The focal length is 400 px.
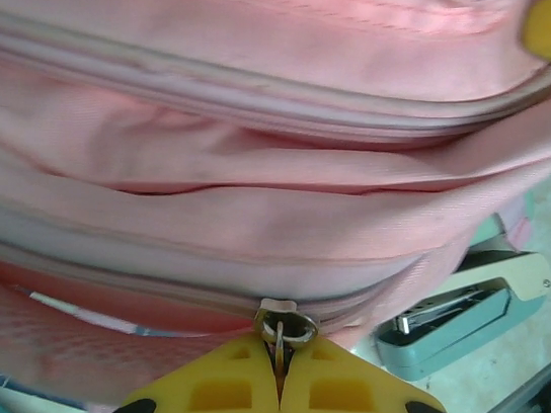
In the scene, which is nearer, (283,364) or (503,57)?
(283,364)

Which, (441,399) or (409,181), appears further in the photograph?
(441,399)

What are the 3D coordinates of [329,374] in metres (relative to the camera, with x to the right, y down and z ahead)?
(0.010, 0.031, 0.072)

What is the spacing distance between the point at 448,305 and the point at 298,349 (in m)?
0.237

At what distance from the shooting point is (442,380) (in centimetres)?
30.3

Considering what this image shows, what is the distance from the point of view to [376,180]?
0.100m

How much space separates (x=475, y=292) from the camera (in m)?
0.293

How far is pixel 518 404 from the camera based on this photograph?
0.331 m

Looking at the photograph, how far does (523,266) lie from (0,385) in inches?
13.42

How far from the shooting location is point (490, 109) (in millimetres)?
109

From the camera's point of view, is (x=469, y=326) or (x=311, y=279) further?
(x=469, y=326)

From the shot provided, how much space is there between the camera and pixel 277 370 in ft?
0.245

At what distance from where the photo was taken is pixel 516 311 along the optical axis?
293mm

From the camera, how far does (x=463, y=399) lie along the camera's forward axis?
0.309 m

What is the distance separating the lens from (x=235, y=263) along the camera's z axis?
9.2 cm

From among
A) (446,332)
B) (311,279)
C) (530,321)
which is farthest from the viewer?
(530,321)

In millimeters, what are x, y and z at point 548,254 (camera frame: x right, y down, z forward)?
(256, 45, 367)

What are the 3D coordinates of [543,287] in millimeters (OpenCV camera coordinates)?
(205, 62, 300)

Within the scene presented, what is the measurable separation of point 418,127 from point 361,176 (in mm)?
25

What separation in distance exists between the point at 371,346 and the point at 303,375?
23.2 cm

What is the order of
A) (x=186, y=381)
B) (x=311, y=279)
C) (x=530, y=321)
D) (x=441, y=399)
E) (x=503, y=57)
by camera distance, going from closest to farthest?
(x=186, y=381), (x=311, y=279), (x=503, y=57), (x=441, y=399), (x=530, y=321)

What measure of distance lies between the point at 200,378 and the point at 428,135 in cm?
8.7

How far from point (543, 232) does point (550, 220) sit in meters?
0.017
